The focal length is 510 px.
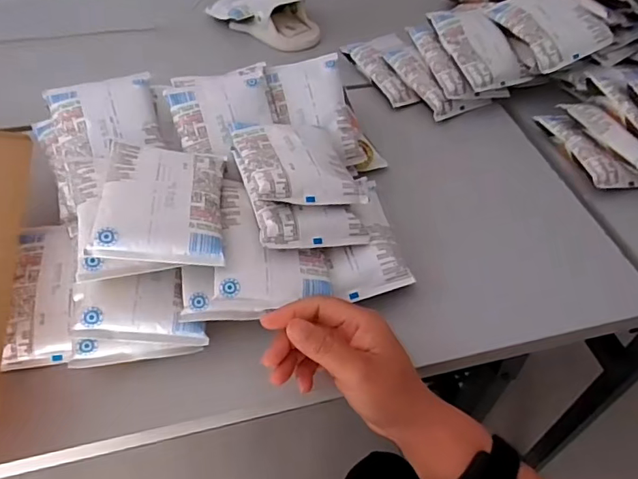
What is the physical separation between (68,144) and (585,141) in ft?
1.79

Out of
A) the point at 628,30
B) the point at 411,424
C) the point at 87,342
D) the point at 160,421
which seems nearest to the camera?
the point at 411,424

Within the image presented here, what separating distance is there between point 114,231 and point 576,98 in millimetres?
610

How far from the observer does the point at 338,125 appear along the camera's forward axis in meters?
0.53

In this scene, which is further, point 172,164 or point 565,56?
point 565,56

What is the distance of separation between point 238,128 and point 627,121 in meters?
0.43

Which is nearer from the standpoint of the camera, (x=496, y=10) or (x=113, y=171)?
(x=113, y=171)

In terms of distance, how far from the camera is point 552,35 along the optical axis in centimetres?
61.6

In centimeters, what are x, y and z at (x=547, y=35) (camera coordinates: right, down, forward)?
(27.7, -24.7, 61.8)

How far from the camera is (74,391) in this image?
421 mm

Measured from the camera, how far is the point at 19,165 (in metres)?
0.48

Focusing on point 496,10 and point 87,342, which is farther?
point 496,10

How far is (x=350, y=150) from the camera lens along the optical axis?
0.53 m

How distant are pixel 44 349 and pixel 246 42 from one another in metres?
0.54

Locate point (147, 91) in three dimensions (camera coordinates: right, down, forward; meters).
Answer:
(-0.170, -0.146, 0.503)

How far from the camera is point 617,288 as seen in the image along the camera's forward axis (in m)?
0.51

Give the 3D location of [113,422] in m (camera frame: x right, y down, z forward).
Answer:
(-0.172, 0.153, 0.427)

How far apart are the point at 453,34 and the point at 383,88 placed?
11.0 centimetres

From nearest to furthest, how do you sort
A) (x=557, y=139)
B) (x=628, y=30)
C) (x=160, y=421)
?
(x=160, y=421), (x=557, y=139), (x=628, y=30)

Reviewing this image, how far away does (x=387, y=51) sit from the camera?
672 mm

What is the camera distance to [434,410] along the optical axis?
1.164 ft

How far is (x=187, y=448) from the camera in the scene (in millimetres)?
1074

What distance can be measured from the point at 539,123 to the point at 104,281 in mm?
521
